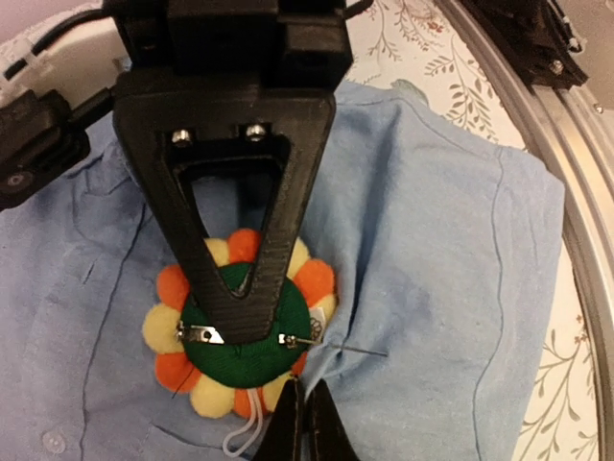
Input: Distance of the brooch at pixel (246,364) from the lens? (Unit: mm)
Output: Approximately 95 mm.
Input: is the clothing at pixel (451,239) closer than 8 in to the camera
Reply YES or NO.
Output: YES.
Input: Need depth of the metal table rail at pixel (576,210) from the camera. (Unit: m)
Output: Approximately 0.141 m.
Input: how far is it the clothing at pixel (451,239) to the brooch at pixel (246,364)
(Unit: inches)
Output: Approximately 3.5 in.
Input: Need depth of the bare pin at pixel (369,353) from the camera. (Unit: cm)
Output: Approximately 10.3 cm.
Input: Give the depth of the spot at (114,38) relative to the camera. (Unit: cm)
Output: Approximately 8.3 cm.
